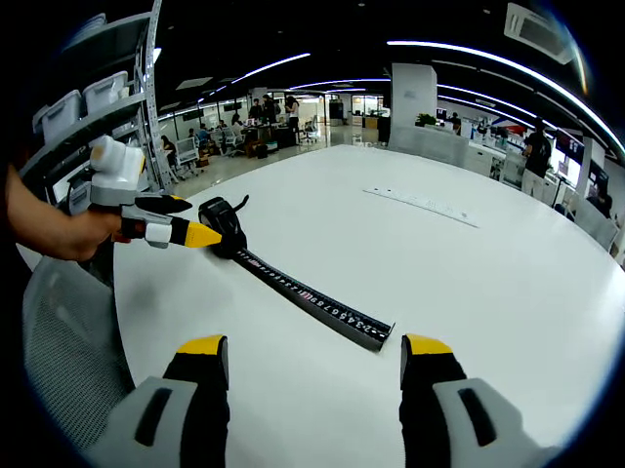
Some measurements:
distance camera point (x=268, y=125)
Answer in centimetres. The depth is 441 centimetres.
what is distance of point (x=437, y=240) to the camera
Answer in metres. Somewhere near 0.32 metres.
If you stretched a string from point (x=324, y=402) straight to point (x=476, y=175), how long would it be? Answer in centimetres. roughly 97 centimetres
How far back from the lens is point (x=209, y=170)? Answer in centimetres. 375 centimetres, roughly.
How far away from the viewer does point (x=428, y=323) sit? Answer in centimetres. It's roughly 19 centimetres from the lens.
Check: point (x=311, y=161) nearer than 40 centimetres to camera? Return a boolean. False
